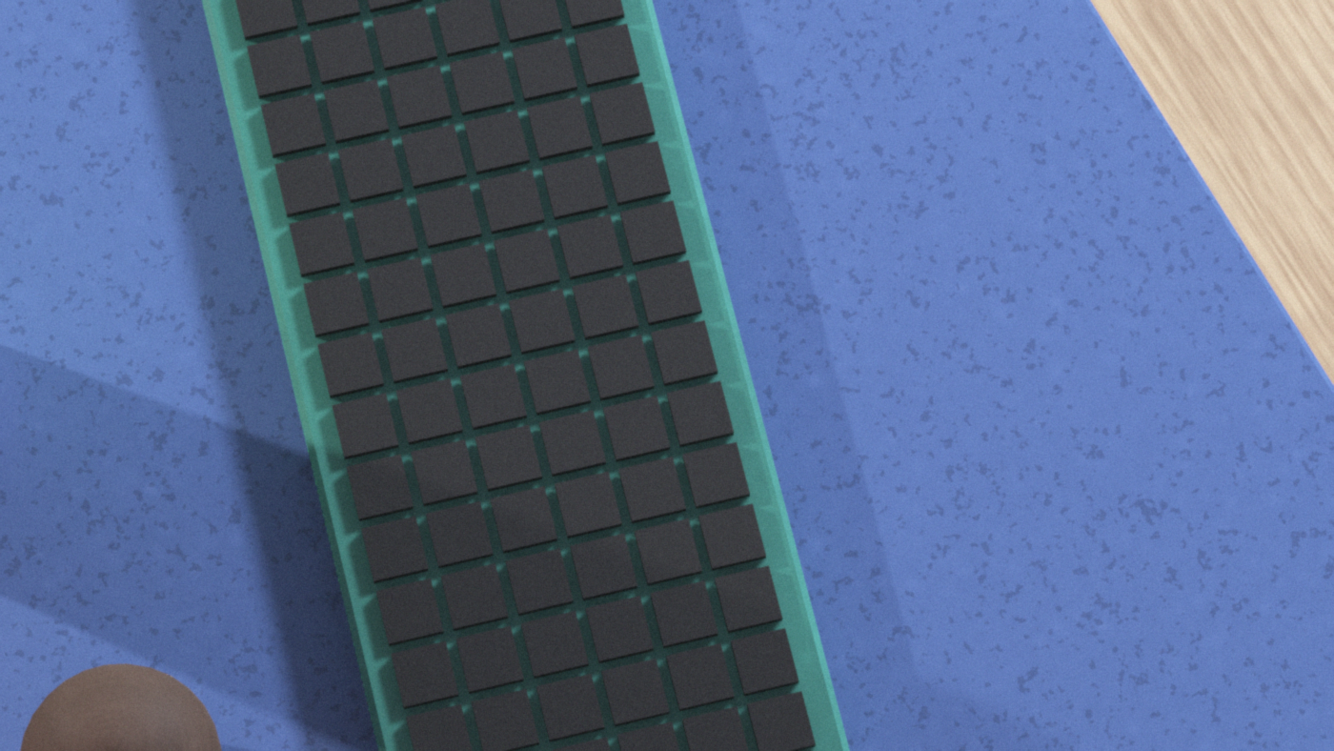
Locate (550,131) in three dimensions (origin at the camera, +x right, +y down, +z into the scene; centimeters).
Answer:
(-3.4, -7.2, 146.8)

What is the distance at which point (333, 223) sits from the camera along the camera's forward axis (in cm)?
145.8

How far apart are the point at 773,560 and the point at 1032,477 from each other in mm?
83

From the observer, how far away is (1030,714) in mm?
1437

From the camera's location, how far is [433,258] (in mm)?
1456

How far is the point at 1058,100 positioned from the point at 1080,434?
0.104 m

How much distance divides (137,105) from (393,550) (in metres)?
0.163

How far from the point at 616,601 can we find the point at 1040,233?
173 millimetres

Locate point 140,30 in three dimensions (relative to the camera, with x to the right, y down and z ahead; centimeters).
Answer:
(-15.7, -10.3, 149.3)

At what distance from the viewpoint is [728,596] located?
4.684 ft

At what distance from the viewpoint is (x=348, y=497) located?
143.7 cm

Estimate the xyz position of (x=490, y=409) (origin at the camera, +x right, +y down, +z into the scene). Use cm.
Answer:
(-5.1, 1.0, 144.3)

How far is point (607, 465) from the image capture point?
1.441 meters

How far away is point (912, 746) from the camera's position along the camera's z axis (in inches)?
56.42

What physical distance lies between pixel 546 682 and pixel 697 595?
5.0 cm

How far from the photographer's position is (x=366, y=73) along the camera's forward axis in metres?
1.474

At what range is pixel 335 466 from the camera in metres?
1.440

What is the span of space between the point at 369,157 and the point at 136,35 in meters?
0.085
